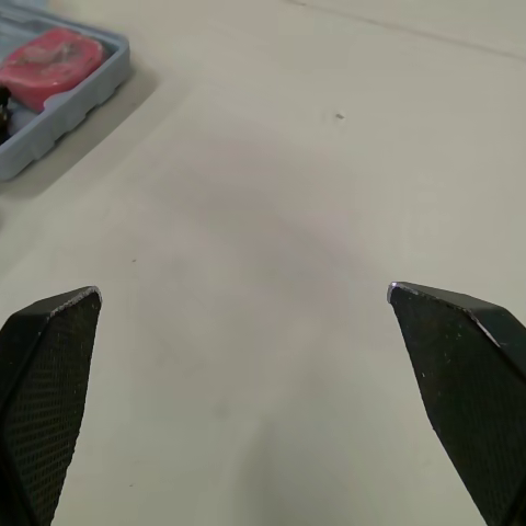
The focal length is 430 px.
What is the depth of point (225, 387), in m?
0.15
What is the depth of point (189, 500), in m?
0.13
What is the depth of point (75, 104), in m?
0.23
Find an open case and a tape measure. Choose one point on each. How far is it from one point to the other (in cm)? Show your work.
Open case: pixel (45, 122), depth: about 21.6 cm
Tape measure: pixel (52, 61), depth: about 23.7 cm
Difference in the image plane: about 4.1 cm
Depth difference = 23.7 - 21.6 = 2.1 cm
Total distance = sqrt(difference in the image plane^2 + depth difference^2) = sqrt(4.1^2 + 2.1^2) = 4.6 cm
